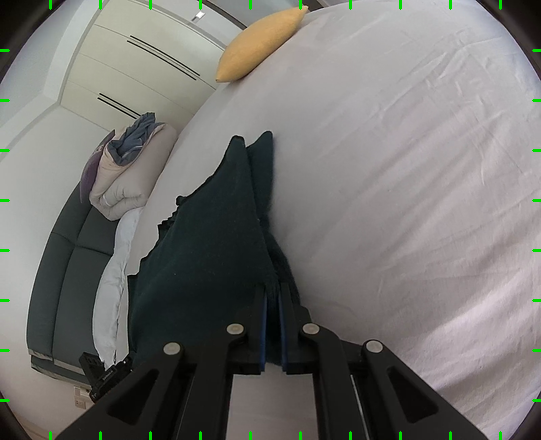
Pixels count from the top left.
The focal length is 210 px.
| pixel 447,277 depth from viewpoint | 6.7 cm |
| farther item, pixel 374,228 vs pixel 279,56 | pixel 279,56 |
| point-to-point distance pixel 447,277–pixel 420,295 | 1.5 cm |
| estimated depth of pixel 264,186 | 19.2 cm |
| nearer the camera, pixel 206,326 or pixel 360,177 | pixel 360,177 |
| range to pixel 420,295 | 7.4 cm |
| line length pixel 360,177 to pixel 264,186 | 9.5 cm |
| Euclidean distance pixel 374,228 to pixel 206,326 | 15.5 cm |
